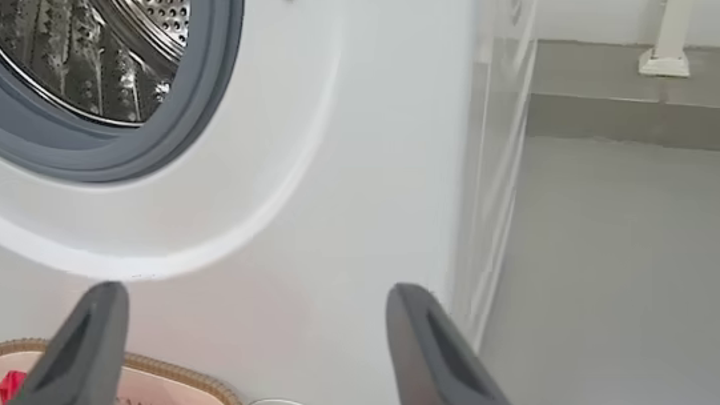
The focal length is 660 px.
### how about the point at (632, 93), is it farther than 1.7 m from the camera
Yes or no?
No.

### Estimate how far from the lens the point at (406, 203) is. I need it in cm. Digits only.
39.5

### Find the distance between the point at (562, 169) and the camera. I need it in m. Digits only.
1.134

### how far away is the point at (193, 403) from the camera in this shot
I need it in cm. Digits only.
53.6

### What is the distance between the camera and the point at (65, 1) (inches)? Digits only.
30.4

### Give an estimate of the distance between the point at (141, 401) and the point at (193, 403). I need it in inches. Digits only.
2.4

